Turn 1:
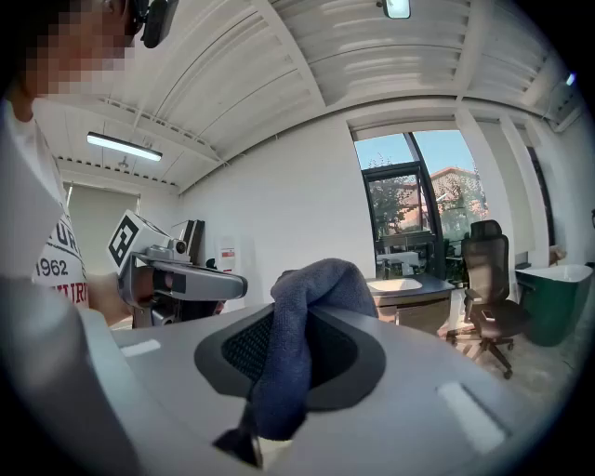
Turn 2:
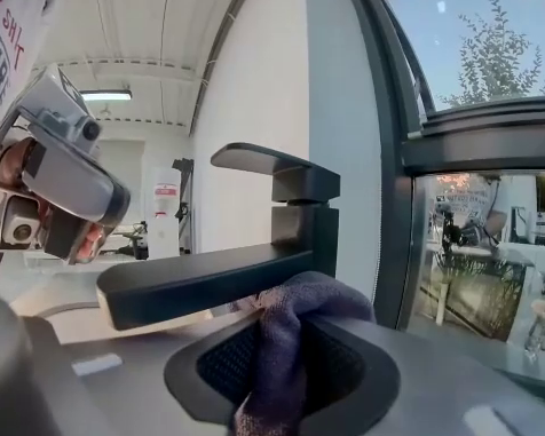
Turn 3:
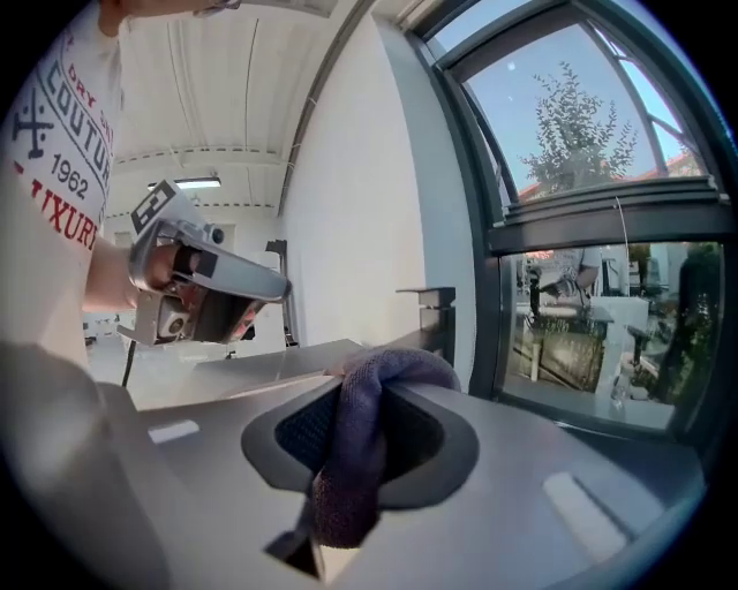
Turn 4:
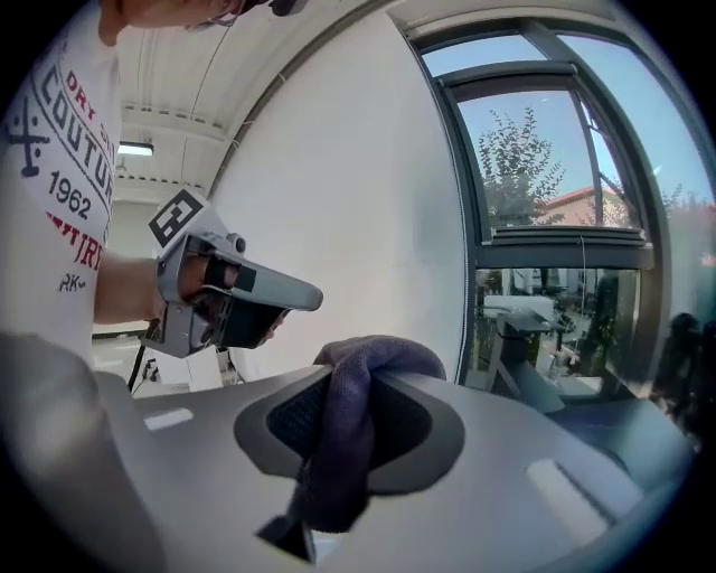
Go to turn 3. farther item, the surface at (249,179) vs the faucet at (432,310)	The surface at (249,179)
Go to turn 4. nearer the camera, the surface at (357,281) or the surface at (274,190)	The surface at (357,281)
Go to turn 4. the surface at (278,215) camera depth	0.73 meters
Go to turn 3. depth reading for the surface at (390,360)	0.09 meters
